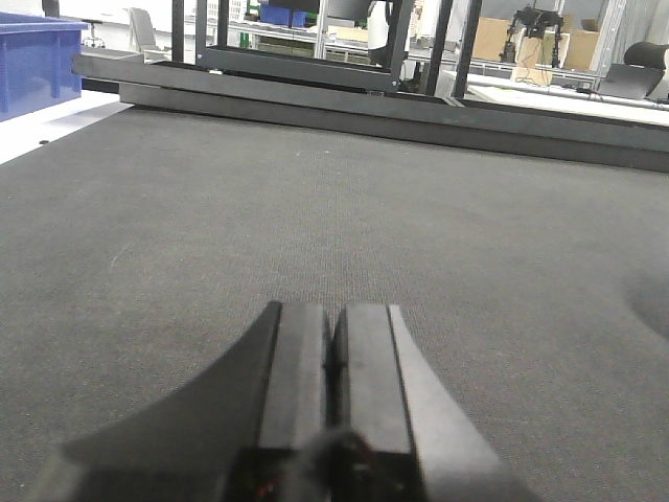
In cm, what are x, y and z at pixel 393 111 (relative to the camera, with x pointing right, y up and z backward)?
(13.8, 22.7, -101.0)

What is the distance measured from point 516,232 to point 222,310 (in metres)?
0.39

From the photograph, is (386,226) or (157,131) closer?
(386,226)

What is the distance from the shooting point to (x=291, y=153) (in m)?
0.83

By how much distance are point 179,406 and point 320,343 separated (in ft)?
0.09

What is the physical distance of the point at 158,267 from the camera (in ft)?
1.42

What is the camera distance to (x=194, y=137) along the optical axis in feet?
2.80

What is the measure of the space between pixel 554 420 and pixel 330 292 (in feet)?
0.61

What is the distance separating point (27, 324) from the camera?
1.113ft

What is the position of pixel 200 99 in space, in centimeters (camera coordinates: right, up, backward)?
(-23.5, 24.6, -99.8)

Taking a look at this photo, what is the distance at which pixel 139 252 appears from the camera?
453 mm

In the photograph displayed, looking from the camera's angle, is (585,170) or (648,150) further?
(648,150)

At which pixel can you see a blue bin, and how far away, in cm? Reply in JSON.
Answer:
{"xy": [37, 58], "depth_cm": 96.3}

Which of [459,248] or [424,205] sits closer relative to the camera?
[459,248]

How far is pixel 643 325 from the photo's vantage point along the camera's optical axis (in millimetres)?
439

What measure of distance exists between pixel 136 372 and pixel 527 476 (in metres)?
0.22

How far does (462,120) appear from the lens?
101.4cm

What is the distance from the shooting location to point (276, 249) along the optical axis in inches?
19.43
